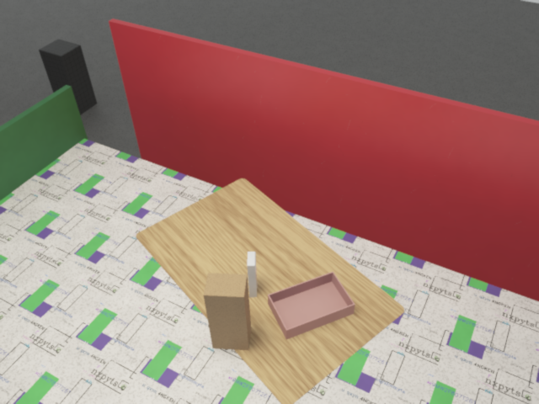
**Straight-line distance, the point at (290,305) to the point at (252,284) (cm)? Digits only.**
9.9

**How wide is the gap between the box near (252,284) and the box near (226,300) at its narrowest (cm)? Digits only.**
8.2

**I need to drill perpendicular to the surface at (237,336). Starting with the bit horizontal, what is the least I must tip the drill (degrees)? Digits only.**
0

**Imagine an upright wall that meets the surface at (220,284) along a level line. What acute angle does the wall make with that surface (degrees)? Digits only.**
90

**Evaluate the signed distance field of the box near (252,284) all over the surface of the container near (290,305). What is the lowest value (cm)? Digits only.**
3.2

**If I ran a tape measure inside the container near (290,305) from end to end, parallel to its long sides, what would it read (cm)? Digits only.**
15.9

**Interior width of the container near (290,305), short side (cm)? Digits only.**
9.6

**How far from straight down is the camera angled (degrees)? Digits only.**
47

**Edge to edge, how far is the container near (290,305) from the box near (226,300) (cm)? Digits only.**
5.8

